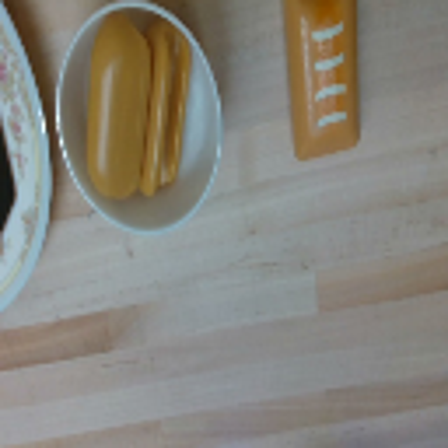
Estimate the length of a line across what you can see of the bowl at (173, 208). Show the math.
Real size ≈ 11.7 cm
Edges: (57, 119), (222, 119)
Apparent size = 222 − 57 = 165 px
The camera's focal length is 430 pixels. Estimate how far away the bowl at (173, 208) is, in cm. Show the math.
Depth = focal length × real size / apparent size = 430 × 11.7 / 165 = 30.5 cm
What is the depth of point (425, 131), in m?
0.35
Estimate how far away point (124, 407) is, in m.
0.45
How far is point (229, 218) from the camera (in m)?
0.38
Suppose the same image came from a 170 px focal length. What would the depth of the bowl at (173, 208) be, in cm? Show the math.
Depth = focal length × real size / apparent size = 170 × 11.7 / 165 = 12.1 cm
